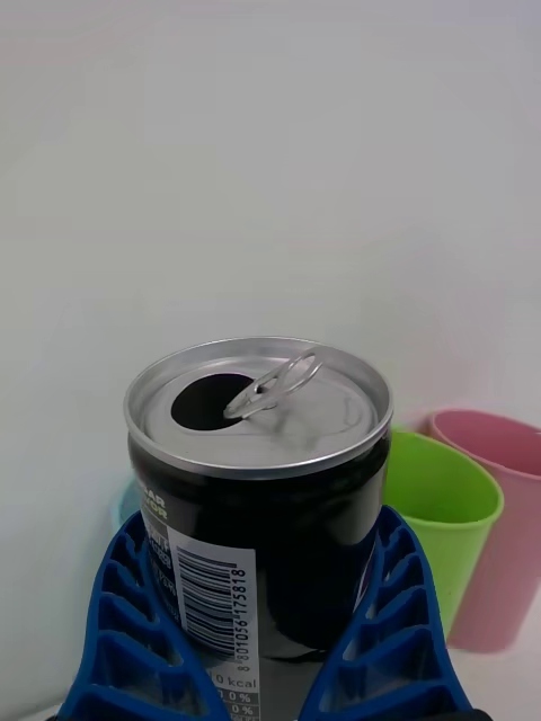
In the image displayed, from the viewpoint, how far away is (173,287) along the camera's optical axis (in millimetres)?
305

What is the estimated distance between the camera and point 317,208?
0.345 m

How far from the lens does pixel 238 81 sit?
0.284 metres

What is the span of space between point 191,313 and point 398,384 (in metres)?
0.253

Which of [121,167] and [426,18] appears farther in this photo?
[426,18]

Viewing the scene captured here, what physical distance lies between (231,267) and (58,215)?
0.387 ft

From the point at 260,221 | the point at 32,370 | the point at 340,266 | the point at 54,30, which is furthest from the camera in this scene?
the point at 340,266

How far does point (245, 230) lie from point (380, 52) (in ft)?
0.567

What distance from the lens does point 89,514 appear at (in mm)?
331

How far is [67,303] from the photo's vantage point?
0.897 ft

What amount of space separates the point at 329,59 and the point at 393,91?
6.6 centimetres

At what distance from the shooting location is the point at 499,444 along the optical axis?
537 millimetres

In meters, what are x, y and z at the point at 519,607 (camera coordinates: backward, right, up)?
(-0.471, 0.269, -0.263)

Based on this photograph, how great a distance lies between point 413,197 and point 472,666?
0.486m

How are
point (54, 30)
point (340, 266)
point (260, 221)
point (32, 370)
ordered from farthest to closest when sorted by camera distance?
1. point (340, 266)
2. point (260, 221)
3. point (32, 370)
4. point (54, 30)

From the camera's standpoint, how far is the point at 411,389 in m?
0.485

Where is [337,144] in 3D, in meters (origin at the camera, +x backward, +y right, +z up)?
(-0.336, 0.052, 0.166)

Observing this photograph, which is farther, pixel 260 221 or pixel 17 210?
pixel 260 221

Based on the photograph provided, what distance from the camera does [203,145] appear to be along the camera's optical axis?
0.285 metres

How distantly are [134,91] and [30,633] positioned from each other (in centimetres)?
39.2

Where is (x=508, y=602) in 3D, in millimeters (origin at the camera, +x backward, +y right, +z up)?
(-461, 252, -252)

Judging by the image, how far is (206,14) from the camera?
0.263 metres
